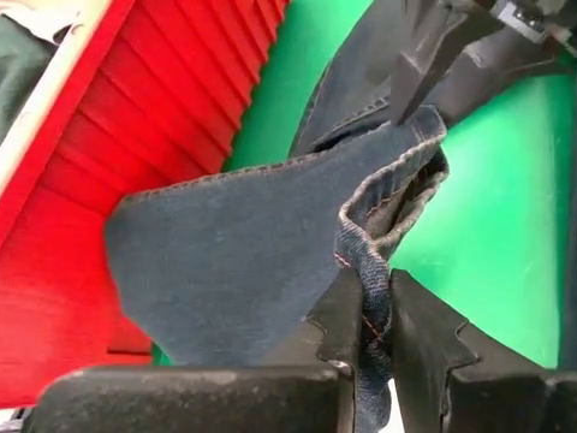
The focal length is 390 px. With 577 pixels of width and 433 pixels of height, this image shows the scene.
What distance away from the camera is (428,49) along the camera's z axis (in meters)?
0.211

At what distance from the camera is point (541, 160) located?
1.081 ft

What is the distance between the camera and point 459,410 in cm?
5.1

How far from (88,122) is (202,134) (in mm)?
123

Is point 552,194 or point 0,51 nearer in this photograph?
point 552,194

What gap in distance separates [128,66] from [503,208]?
1.054ft

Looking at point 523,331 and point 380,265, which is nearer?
point 380,265

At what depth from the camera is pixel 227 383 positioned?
0.035m

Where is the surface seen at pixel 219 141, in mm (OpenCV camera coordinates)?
(-69, -76, 402)

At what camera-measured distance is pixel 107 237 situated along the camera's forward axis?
0.929 feet

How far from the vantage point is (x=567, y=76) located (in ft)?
1.125

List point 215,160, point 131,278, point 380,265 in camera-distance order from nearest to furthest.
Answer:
point 380,265 → point 131,278 → point 215,160

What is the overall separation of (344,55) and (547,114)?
0.204 m

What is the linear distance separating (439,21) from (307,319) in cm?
19.8

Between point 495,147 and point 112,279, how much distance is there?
0.345 metres

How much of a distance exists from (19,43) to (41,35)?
0.024m

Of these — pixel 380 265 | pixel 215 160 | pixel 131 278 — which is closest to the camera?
pixel 380 265

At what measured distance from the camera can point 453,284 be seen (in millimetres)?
319

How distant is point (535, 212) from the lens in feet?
1.036

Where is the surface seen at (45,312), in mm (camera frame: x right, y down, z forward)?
(-149, 59, 253)

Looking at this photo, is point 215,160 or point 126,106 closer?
point 126,106

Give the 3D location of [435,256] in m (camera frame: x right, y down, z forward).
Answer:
(0.130, 0.036, 0.332)

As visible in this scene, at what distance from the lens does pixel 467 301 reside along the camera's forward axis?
0.311 m
